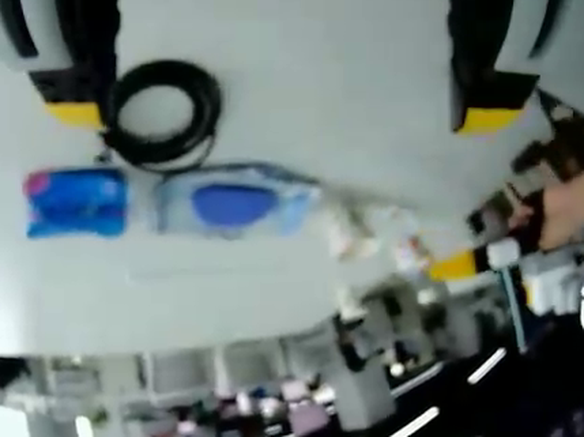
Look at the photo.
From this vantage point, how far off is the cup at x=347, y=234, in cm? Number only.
39.7

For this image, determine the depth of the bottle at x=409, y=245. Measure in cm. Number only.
46.1

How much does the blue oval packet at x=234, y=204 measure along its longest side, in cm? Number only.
10.4

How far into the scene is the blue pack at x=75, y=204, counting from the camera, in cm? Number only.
25.3

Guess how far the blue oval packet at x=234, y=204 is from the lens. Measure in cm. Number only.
35.3

